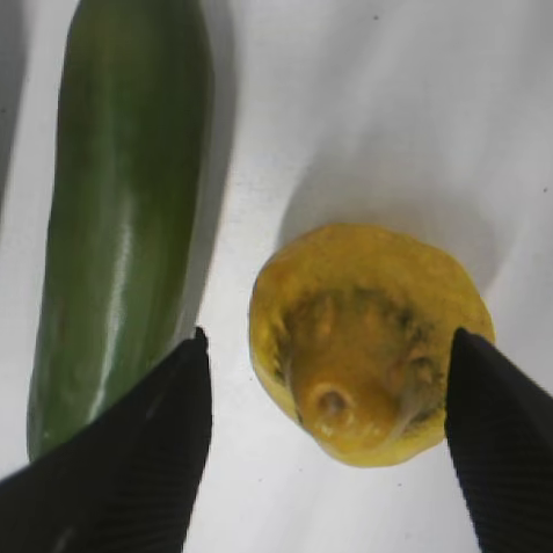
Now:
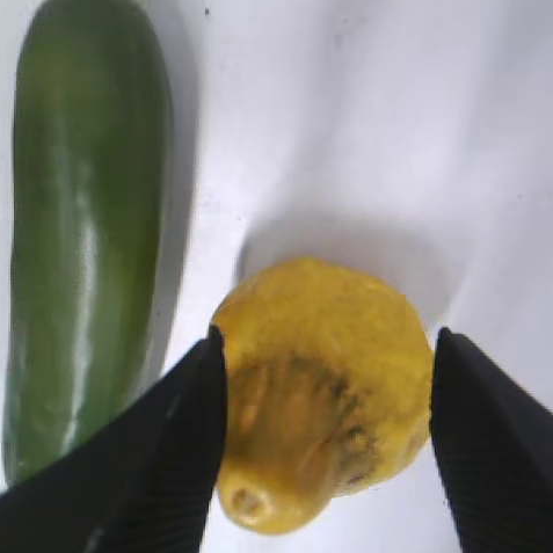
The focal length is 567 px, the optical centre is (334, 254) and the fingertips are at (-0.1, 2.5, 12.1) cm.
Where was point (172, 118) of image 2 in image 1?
[212, 89]
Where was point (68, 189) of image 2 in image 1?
[112, 149]
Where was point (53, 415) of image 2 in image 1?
[82, 383]
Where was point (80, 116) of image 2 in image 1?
[127, 76]
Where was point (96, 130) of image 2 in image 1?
[141, 91]
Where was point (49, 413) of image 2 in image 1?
[78, 381]
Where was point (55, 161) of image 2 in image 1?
[100, 120]
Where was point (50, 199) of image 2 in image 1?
[92, 160]
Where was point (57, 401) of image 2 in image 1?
[86, 368]
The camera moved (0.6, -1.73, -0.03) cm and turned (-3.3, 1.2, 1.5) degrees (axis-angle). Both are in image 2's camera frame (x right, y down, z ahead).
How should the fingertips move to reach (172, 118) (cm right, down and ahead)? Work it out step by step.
Same point in image 1: (212, 89)
Lens distortion: small
Corrected for the turn = (212, 89) rotated by (3.3, -1.2, -1.5) degrees = (192, 56)
Disparity in y = 56 − 118 = -62 px
Pixels from centre = 56 − 254 = -198 px
Depth = (focal length × move down − pixels from centre × move ahead) ÷ disparity = (567 × (-1.73) − (-198) × (-0.03)) ÷ (-62) = (-980.91 − 5.94) ÷ (-62) = -986.85 ÷ (-62) = 15.9 cm
Right of the camera = (x − centre x) × depth ÷ focal length = (172 − 334) × 15.9 ÷ 567 = -4.5 cm
Down from the camera = (y − centre y) × depth ÷ focal length = (118 − 254) × 15.9 ÷ 567 = -3.8 cm
Offset = (right, down, depth) − fingertips = (-4.5, -3.8, 15.9) − (-0.1, 2.5, 12.1) = (-4.4, -6.3, 3.8) cm
If I closed now, would that point be between the fingertips? no
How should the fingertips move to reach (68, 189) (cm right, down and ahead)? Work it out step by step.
Same point in image 1: (112, 149)
Lens distortion: small
Corrected for the turn = (112, 149) rotated by (3.3, -1.2, -1.5) degrees = (92, 120)
Disparity in y = 120 − 189 = -69 px
Pixels from centre = 120 − 254 = -134 px
Depth = (focal length × move down − pixels from centre × move ahead) ÷ disparity = (567 × (-1.73) − (-134) × (-0.03)) ÷ (-69) = (-980.91 − 4.02) ÷ (-69) = -984.93 ÷ (-69) = 14.3 cm
Right of the camera = (x − centre x) × depth ÷ focal length = (68 − 334) × 14.3 ÷ 567 = -6.7 cm
Down from the camera = (y − centre y) × depth ÷ focal length = (189 − 254) × 14.3 ÷ 567 = -1.6 cm
Offset = (right, down, depth) − fingertips = (-6.7, -1.6, 14.3) − (-0.1, 2.5, 12.1) = (-6.6, -4.1, 2.2) cm
If I closed now, would that point be between the fingertips? no
